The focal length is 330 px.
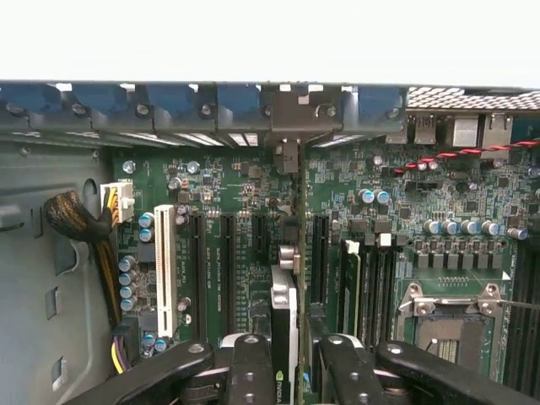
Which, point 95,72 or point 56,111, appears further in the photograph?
point 56,111

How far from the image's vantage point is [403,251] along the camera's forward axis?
23.1cm

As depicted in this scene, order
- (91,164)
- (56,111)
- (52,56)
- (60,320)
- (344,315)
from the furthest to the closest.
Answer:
1. (344,315)
2. (91,164)
3. (60,320)
4. (56,111)
5. (52,56)

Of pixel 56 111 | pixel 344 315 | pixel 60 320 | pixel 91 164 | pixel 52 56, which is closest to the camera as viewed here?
pixel 52 56

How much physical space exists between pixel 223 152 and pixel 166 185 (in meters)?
0.04

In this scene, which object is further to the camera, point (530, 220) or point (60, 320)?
point (530, 220)

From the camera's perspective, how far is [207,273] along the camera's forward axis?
0.23 m

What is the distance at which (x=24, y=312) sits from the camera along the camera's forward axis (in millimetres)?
149

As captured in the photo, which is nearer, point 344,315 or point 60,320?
point 60,320

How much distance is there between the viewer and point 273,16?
6.6cm

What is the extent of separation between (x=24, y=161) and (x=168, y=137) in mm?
68

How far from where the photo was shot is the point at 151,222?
219mm

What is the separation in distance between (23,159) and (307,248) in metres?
0.17

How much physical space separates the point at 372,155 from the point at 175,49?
0.18 meters

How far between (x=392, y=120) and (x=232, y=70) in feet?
0.21

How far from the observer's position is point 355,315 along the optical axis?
213 mm

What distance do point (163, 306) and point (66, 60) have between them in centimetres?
18.1

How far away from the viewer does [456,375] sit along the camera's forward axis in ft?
0.28

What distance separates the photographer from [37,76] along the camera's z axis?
0.07 metres

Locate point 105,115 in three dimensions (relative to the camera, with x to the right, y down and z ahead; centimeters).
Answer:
(-5.2, -2.9, 10.5)

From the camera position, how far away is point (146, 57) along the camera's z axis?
67mm

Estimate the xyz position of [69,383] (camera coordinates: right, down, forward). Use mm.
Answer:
(-112, 99, 184)

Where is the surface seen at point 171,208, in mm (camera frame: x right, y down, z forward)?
(-63, 2, 216)
